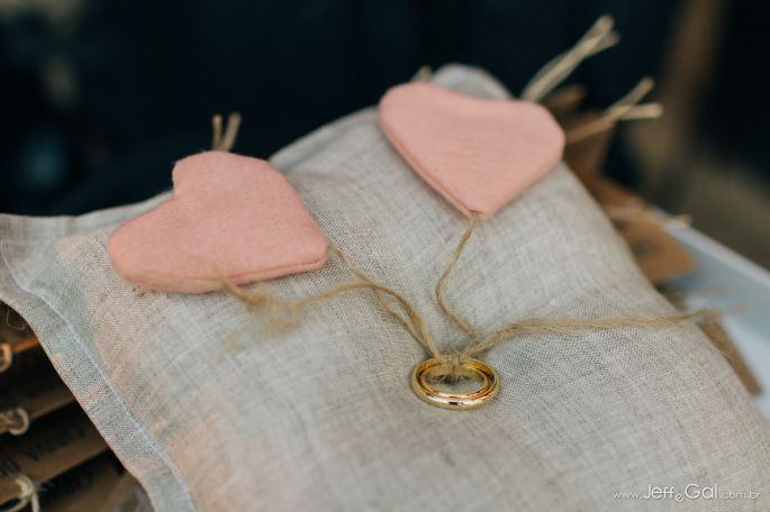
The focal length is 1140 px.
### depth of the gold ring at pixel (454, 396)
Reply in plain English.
About 27.4 cm from the camera.

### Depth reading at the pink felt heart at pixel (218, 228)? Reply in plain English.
The camera is 27.6 cm from the pink felt heart at pixel (218, 228).

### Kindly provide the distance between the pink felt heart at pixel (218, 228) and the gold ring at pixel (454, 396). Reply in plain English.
Somewhere around 7.0 cm.

